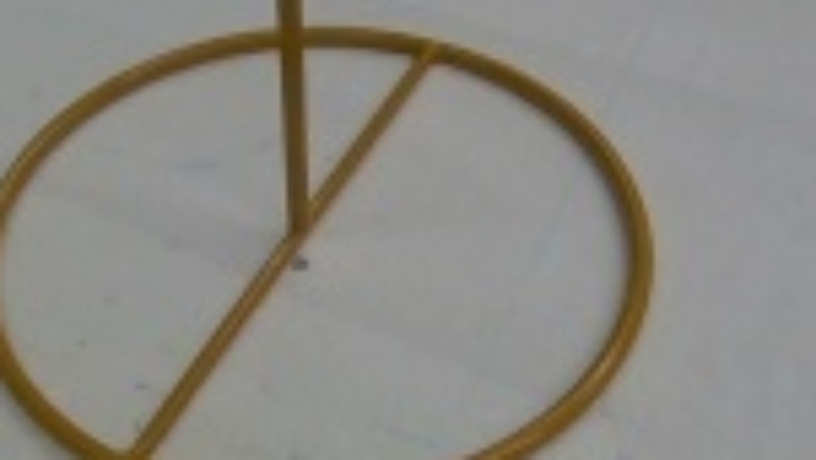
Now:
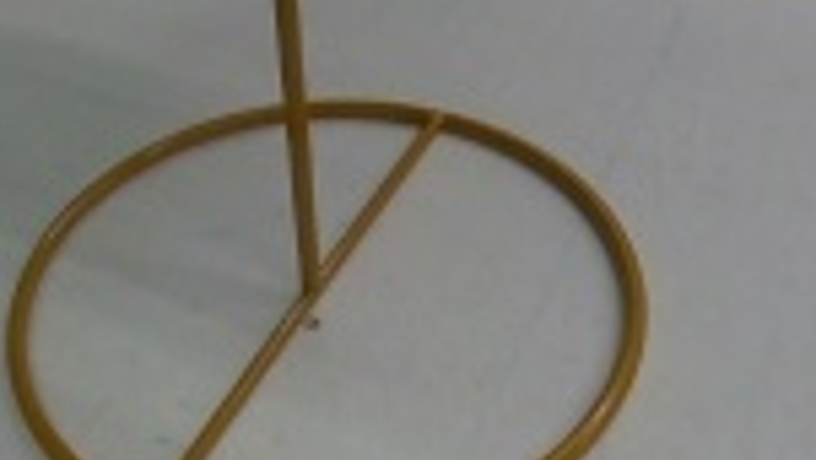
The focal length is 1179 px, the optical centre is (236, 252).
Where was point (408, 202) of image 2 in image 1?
[400, 137]
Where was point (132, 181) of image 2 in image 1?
[107, 108]
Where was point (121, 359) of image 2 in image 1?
[96, 299]
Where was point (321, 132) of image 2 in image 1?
[314, 61]
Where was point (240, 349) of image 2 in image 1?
[223, 289]
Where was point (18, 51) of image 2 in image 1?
out of view
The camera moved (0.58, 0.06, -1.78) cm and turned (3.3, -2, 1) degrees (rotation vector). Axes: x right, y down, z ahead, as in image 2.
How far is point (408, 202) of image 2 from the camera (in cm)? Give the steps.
In image 1: (400, 137)
Lens distortion: small
Corrected for the turn = (400, 137) rotated by (-3.3, 2, -1) degrees = (440, 202)
Parallax in x = 440 − 408 = 32 px
Pixels from centre = 440 − 236 = 204 px
Depth = (focal length × move right − pixels from centre × move ahead) ÷ parallax = (1179 × 0.58 − 204 × (-1.78)) ÷ 32 = (683.82 − (-363.12)) ÷ 32 = 1046.94 ÷ 32 = 32.7 cm
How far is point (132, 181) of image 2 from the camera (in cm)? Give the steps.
In image 1: (107, 108)
Lens distortion: small
Corrected for the turn = (107, 108) rotated by (-3.3, 2, -1) degrees = (147, 179)
Parallax in x = 147 − 132 = 15 px
Pixels from centre = 147 − 236 = -89 px
Depth = (focal length × move right − pixels from centre × move ahead) ÷ parallax = (1179 × 0.58 − (-89) × (-1.78)) ÷ 15 = (683.82 − 158.42) ÷ 15 = 525.4 ÷ 15 = 35.0 cm
